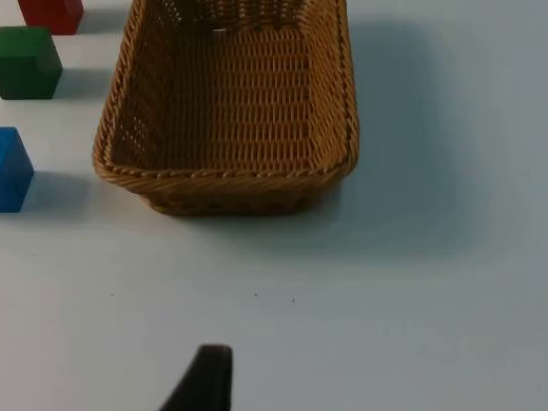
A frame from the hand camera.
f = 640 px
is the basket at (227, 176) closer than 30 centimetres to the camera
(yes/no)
No
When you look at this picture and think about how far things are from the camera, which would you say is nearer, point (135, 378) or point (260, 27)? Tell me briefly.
The closer one is point (135, 378).
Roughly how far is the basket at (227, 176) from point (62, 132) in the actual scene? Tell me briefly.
That's roughly 21.5 centimetres.
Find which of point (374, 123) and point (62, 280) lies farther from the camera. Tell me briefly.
My answer is point (374, 123).
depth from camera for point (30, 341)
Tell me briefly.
Around 44.5 centimetres.
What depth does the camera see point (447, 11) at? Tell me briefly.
Somewhere near 71.5 centimetres.
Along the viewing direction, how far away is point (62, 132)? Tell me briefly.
Point (62, 132) sits about 59.3 centimetres away.
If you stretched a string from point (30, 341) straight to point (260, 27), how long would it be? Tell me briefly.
approx 40.1 centimetres
